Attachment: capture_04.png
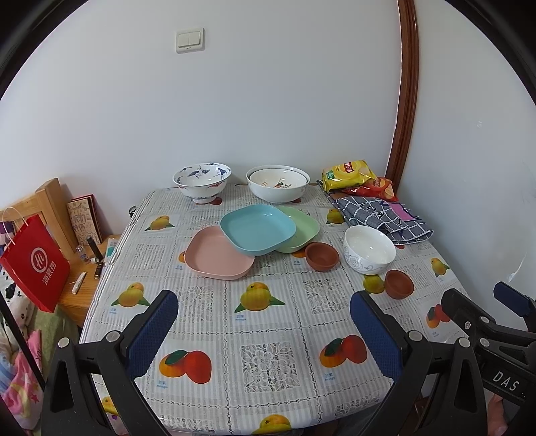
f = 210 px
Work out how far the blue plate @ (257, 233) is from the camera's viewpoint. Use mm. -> 441mm.
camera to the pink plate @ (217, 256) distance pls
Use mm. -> The depth is 419mm.
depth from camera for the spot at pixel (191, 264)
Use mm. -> That's 389mm.
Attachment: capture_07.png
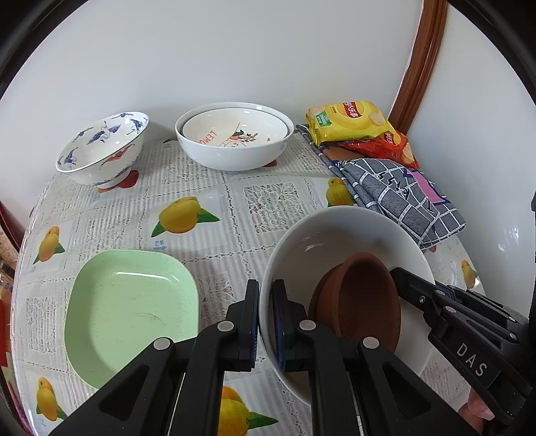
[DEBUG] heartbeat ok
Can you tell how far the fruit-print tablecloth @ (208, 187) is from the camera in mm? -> That's 289mm.
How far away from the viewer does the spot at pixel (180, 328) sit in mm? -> Its depth is about 166mm.
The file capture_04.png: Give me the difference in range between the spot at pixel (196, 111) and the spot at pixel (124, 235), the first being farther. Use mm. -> The spot at pixel (196, 111) is 92mm farther back.
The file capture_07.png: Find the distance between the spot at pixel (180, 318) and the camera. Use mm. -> 172mm.
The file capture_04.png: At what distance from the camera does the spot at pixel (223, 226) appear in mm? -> 420mm or so.
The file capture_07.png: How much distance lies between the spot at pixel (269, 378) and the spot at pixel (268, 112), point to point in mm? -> Around 416mm.
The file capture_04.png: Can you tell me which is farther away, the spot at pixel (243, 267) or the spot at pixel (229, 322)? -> The spot at pixel (243, 267), it's more distant.
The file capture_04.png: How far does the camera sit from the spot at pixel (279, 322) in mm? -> Around 315mm.
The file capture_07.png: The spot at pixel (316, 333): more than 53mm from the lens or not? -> Yes
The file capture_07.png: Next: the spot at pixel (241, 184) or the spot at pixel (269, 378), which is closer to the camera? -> The spot at pixel (269, 378) is nearer the lens.
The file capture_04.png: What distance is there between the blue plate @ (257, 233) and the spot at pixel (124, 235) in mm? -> Looks like 365mm.
